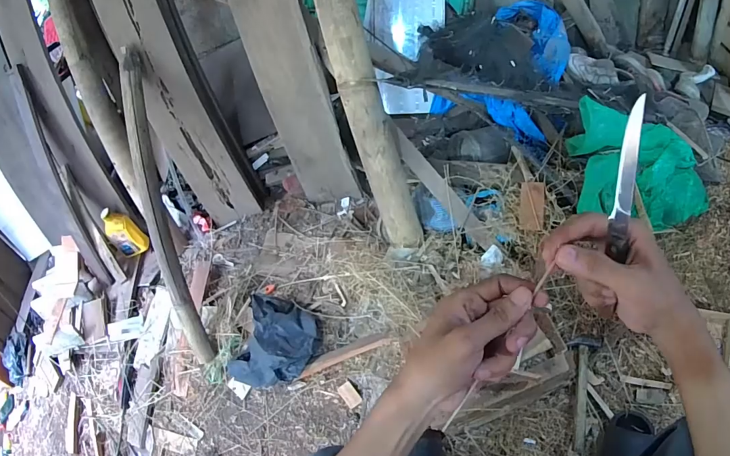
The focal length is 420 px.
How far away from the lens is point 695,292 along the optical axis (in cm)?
69.6

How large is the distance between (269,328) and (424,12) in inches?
36.97

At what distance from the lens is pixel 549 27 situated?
3.584 feet

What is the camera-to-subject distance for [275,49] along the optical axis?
0.906 meters

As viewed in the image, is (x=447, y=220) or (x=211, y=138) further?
(x=211, y=138)

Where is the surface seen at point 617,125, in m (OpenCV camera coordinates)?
(0.554, -0.227, 0.782)

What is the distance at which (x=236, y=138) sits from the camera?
119.6 centimetres

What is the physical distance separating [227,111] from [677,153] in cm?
123.1

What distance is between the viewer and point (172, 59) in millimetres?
921

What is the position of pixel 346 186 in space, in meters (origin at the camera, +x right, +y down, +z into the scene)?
(-0.052, -0.116, 1.176)

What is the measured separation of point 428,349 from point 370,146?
2.098 feet

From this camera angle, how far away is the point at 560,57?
1.037 metres

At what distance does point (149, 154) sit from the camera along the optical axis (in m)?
0.949

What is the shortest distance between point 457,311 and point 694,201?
794 mm

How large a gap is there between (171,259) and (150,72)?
473 mm

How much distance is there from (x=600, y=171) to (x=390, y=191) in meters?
0.476

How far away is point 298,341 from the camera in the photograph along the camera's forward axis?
93.4 cm

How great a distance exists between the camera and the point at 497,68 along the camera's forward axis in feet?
2.992

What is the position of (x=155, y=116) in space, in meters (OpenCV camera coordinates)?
(-0.606, -0.283, 1.036)
